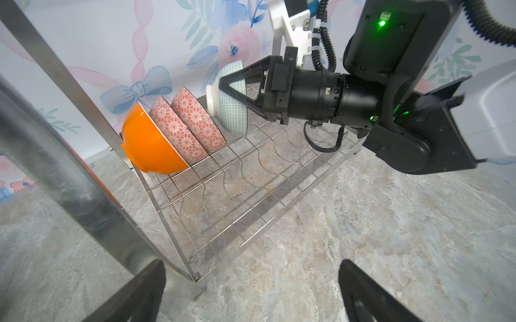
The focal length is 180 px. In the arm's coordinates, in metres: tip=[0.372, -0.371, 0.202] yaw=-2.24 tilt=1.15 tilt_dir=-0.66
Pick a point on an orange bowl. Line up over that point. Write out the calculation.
Orange bowl: pixel (150, 145)
Where the gripper would land: (255, 302)
Error right in the image ≈ -0.138 m
Error up in the image ≈ 0.154 m
Image right, in the arm's axes = (cos(yaw), sin(yaw)) = (cos(-2.24), sin(-2.24)) = (-0.620, -0.784)
Image up, in the arm's axes = (-sin(yaw), cos(yaw)) = (0.784, -0.620)
Move = error right × image right + error up × image up = -0.138 × (-0.620, -0.784) + 0.154 × (0.784, -0.620) = (0.206, 0.013) m
Goal = tip + move = (0.372, -0.371) + (0.206, 0.013) = (0.578, -0.358) m
Length of the move = √(0.206² + 0.013²) = 0.206 m
Lined up already (within 0.02 m)? 0.206 ≥ 0.02, so no
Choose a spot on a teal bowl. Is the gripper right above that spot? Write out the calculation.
Teal bowl: pixel (233, 117)
Where the gripper would land: (255, 302)
Error right in the image ≈ -0.029 m
Error up in the image ≈ 0.203 m
Image right, in the arm's axes = (cos(yaw), sin(yaw)) = (cos(-2.24), sin(-2.24)) = (-0.620, -0.784)
Image up, in the arm's axes = (-sin(yaw), cos(yaw)) = (0.784, -0.620)
Move = error right × image right + error up × image up = -0.029 × (-0.620, -0.784) + 0.203 × (0.784, -0.620) = (0.177, -0.103) m
Goal = tip + move = (0.372, -0.371) + (0.177, -0.103) = (0.549, -0.474) m
Length of the move = √(0.177² + (-0.103)²) = 0.205 m
Lined up (within 0.02 m)? 0.205 ≥ 0.02, so no
